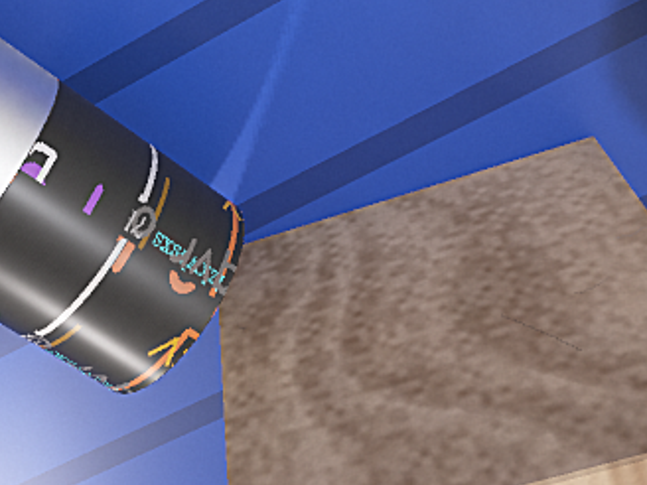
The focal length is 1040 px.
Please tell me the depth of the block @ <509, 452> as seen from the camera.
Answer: About 12.3 cm.
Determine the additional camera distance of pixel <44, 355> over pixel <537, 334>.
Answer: Pixel <44, 355> is farther by 4.4 cm.
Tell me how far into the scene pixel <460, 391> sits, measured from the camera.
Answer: 13.2 cm or so.
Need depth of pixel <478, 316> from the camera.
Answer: About 14.2 cm.
